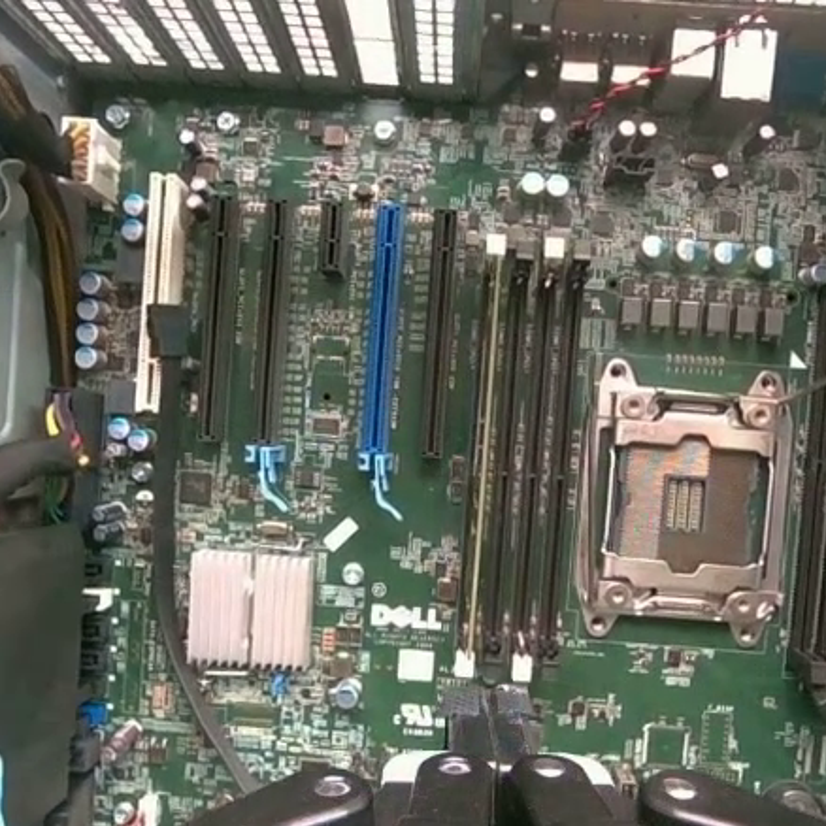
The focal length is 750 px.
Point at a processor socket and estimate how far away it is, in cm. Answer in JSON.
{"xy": [687, 470], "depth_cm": 27.4}
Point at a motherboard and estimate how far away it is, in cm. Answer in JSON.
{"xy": [510, 442], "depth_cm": 27.5}
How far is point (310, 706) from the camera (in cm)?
28.2
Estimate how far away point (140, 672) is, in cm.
28.3
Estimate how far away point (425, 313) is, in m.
0.277
